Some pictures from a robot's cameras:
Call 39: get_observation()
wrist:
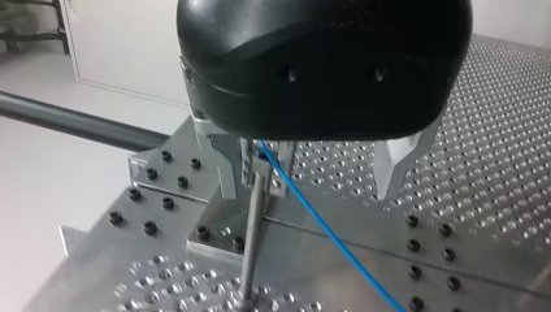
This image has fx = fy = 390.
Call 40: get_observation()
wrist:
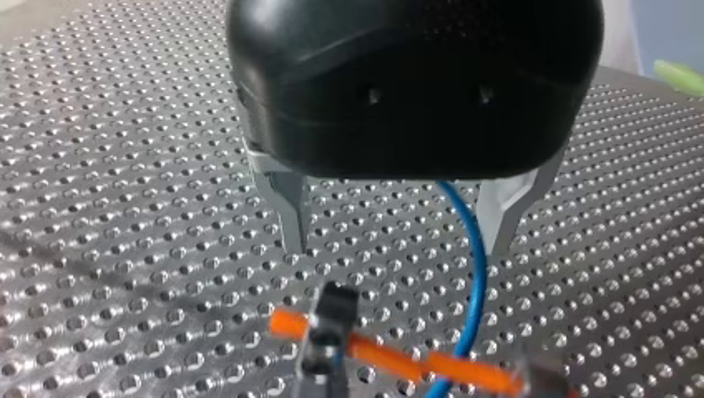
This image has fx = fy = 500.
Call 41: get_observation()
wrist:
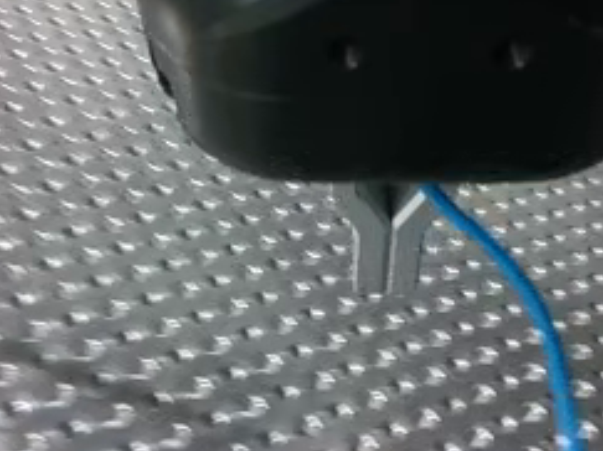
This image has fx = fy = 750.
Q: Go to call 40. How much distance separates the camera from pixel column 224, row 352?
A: 24.7 centimeters
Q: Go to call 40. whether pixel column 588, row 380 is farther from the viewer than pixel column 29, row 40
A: no
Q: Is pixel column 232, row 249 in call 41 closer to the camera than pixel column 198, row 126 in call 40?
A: yes
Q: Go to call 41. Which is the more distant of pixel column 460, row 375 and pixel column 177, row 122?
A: pixel column 177, row 122
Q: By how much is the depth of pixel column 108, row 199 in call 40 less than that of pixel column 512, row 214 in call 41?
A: 6.5 centimeters
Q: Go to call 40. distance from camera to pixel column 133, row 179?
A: 32.8 centimeters
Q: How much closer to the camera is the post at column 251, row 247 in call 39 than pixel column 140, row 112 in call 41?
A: 13.2 centimeters
